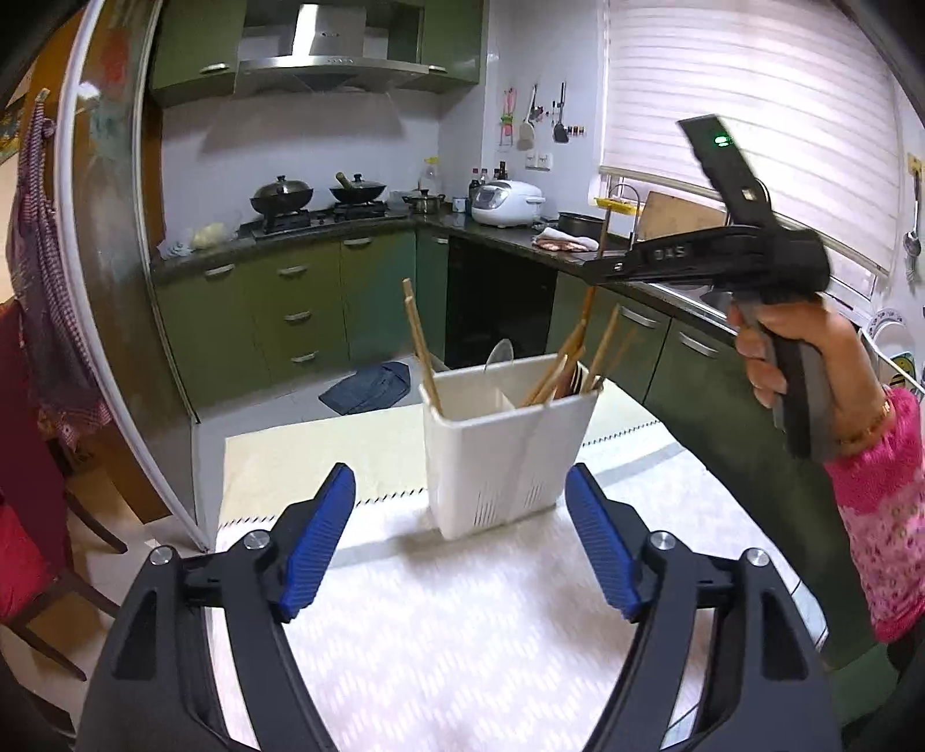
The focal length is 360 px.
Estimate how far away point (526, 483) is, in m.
0.307
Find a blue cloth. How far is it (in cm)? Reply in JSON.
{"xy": [374, 387], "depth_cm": 179.5}
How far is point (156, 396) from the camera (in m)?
0.955
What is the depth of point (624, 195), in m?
1.327
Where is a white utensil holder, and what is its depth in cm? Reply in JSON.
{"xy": [499, 460], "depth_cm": 27.0}
